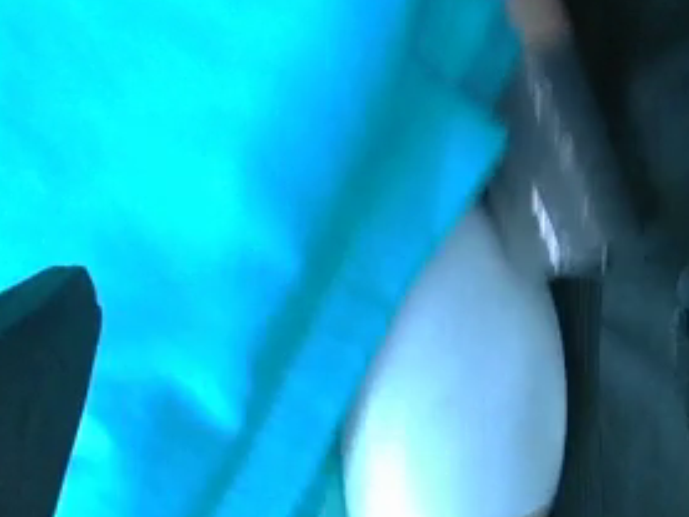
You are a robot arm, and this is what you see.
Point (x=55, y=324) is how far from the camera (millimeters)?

Approximately 137 millimeters

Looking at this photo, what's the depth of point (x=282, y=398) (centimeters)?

Approximately 21.8 centimeters

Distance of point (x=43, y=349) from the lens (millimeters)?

Approximately 134 millimeters

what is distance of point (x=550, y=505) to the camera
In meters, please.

Approximately 0.268 meters

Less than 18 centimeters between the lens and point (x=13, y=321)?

Yes

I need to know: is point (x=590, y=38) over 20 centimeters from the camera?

Yes

